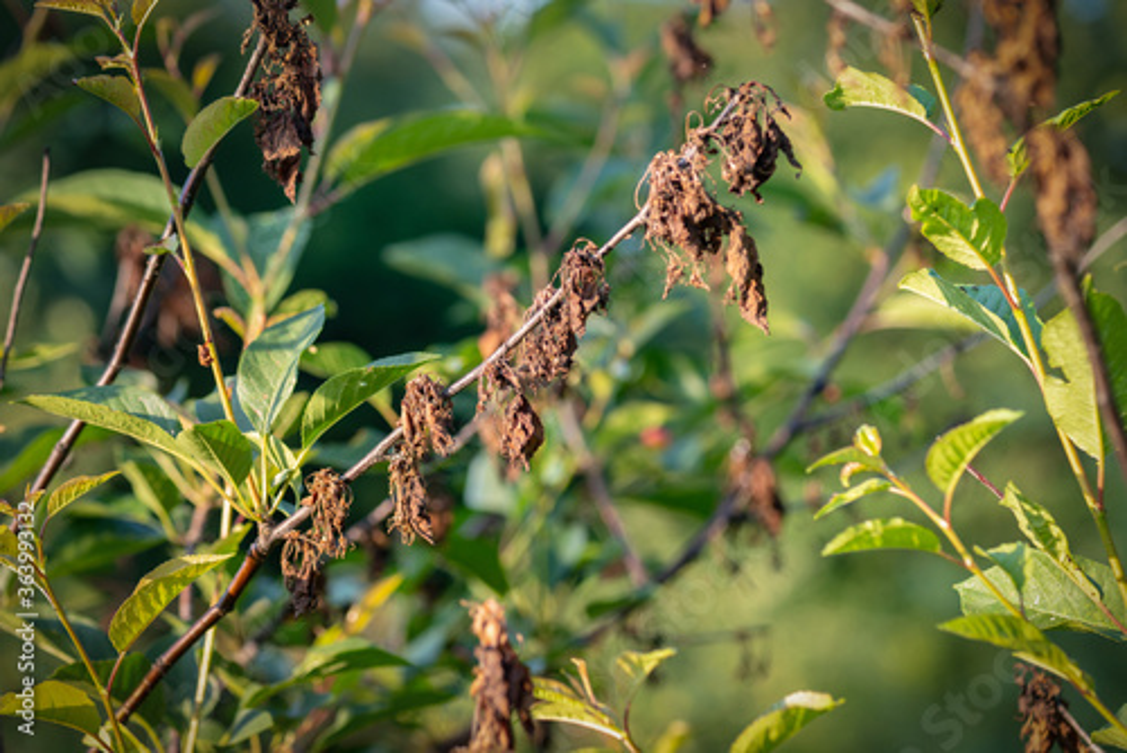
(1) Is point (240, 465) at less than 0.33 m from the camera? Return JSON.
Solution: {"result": false}
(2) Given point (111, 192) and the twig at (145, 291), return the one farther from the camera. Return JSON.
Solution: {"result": "point (111, 192)"}
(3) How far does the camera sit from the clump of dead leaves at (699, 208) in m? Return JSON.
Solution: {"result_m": 0.376}
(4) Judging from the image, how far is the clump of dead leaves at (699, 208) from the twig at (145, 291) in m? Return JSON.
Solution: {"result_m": 0.192}
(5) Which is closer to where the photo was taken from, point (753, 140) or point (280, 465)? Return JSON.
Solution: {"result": "point (753, 140)"}
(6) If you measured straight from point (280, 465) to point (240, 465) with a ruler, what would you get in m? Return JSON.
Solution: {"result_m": 0.022}
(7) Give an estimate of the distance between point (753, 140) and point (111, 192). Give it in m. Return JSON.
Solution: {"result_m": 0.381}
